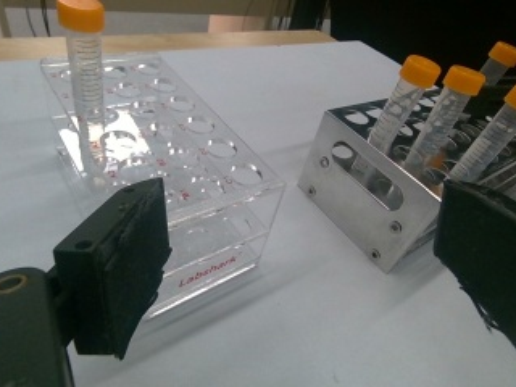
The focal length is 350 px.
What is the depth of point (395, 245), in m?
0.233
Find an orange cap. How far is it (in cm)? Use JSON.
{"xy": [463, 79], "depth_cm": 20.5}
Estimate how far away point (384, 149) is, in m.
0.228
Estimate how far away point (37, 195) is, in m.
0.230
